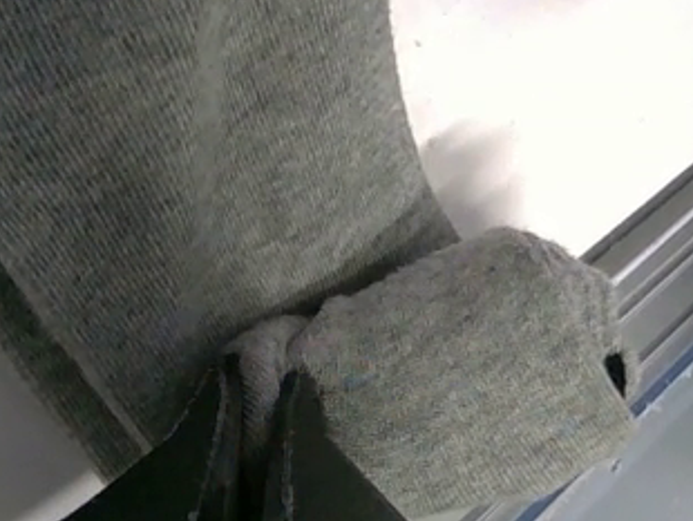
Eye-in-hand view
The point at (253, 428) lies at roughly 11.4 cm from the camera.
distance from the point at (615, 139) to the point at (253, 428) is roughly 14.7 cm
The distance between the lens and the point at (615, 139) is 22.5 cm.
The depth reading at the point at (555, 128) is 20.5 cm.
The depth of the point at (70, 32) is 10.9 cm.
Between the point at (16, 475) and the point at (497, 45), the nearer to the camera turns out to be the point at (16, 475).
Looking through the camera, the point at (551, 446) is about 15.5 cm away.
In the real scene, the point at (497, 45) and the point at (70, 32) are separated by 9.7 cm, point to point.
